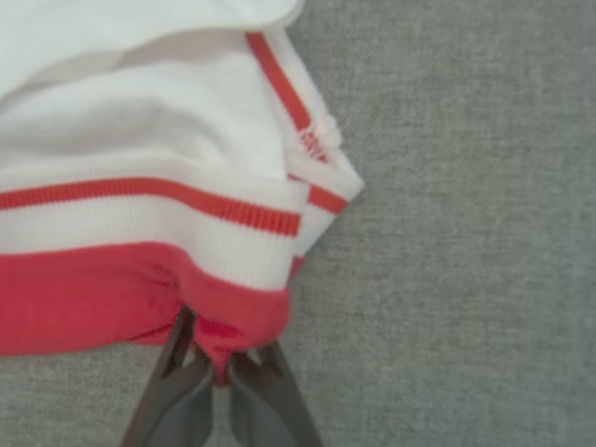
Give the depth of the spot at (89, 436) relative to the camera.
Around 0.092 m.
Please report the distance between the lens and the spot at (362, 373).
Around 0.098 m.
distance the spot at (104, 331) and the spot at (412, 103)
Around 0.081 m.
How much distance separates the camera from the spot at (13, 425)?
Around 0.091 m.
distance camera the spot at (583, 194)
Around 0.107 m.
